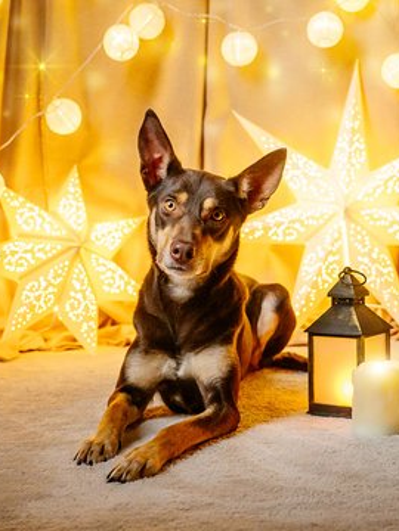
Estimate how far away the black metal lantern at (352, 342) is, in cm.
223.8
